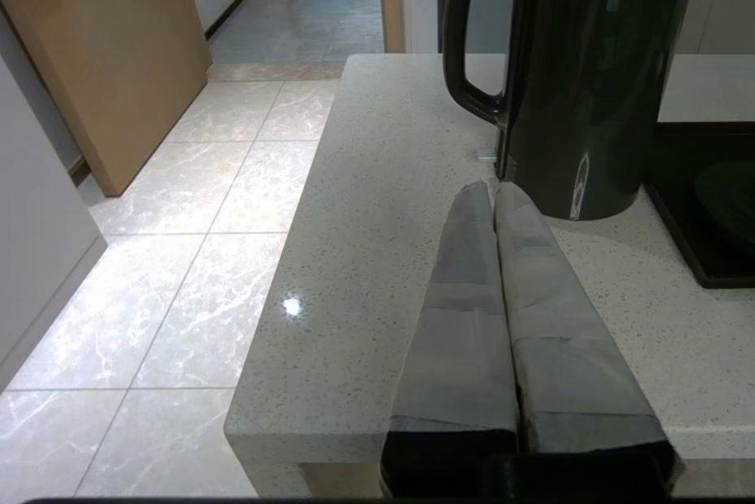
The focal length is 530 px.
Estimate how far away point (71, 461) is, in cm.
121.2
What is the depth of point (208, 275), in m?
1.667
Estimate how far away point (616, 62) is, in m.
0.388
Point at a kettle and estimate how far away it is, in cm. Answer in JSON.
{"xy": [588, 76], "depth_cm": 39.8}
